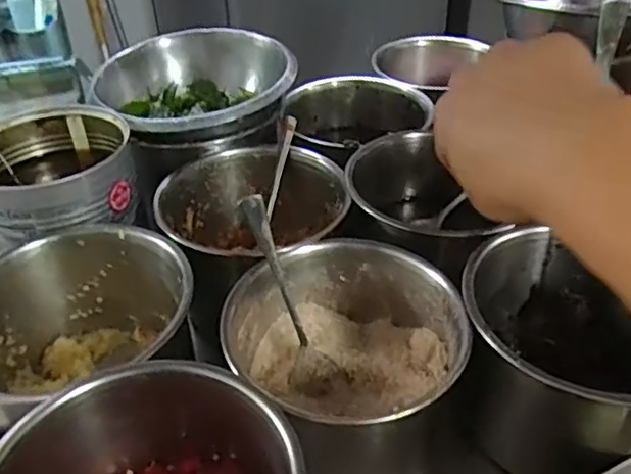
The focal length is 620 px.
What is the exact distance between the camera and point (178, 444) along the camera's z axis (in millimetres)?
311

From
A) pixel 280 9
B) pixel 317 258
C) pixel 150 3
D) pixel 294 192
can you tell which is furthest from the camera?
pixel 150 3

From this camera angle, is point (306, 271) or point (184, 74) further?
point (184, 74)

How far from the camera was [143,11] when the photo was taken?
1.771 m

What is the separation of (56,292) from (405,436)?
0.217 meters

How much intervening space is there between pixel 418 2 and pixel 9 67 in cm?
88.4

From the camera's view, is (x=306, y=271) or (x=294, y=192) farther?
(x=294, y=192)

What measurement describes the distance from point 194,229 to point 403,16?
1052 millimetres

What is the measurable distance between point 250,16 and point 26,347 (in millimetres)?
993

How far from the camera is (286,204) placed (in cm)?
45.1

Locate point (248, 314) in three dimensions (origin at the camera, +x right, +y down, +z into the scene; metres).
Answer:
(-0.036, 0.041, 0.332)

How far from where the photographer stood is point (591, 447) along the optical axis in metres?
0.307

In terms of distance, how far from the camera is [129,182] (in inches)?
15.28

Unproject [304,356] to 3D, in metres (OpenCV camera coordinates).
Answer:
(-0.006, 0.063, 0.331)

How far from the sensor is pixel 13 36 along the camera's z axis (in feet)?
4.415

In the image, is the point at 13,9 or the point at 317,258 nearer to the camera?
the point at 317,258

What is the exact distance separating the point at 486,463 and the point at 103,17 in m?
1.614

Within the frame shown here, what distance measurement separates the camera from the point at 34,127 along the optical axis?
41.6 centimetres

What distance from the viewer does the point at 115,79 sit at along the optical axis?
476 millimetres

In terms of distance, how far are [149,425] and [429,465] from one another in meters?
0.158

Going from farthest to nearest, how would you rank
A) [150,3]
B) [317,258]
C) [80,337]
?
[150,3] > [80,337] > [317,258]

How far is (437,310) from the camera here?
33.1 centimetres

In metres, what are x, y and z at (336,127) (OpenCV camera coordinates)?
(0.018, -0.093, 0.526)
